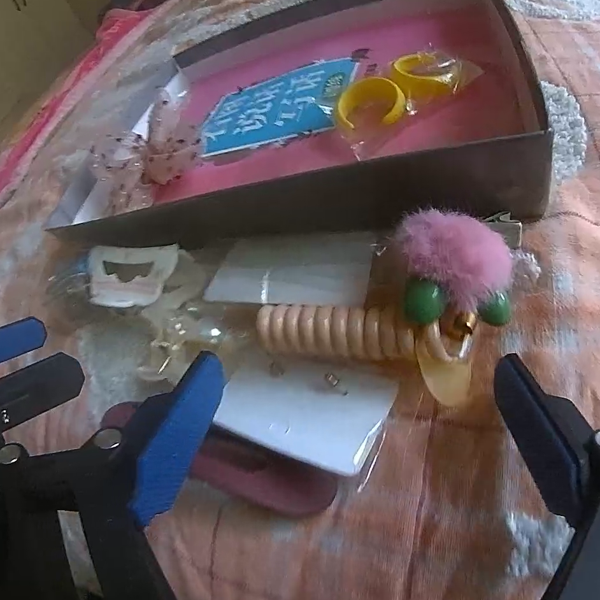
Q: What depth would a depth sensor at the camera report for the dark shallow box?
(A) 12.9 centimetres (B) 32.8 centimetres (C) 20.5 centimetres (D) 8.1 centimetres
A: A
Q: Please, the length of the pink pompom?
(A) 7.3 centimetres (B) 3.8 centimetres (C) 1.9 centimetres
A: B
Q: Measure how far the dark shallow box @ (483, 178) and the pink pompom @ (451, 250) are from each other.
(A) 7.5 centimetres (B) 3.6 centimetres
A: B
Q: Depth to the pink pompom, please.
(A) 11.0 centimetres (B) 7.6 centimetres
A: A
